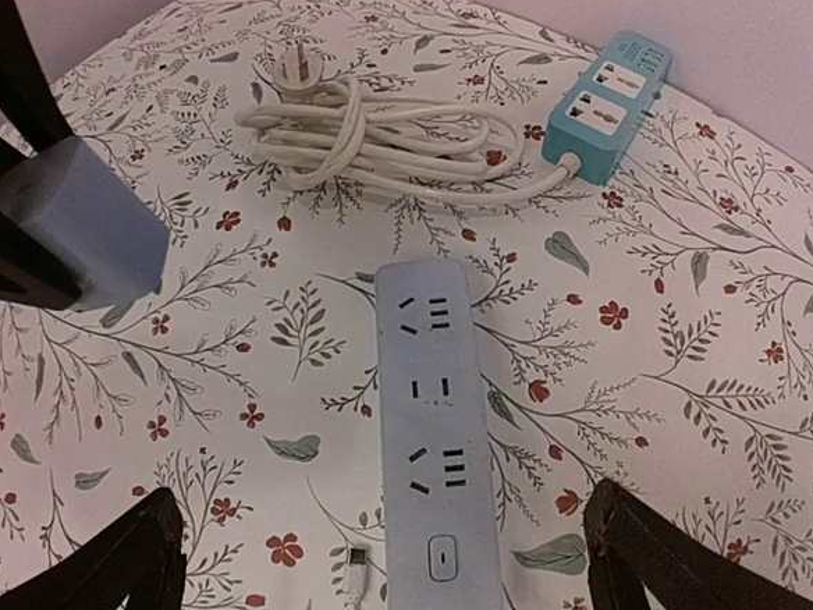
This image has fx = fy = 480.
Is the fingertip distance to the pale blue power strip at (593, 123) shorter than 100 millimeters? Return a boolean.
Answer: false
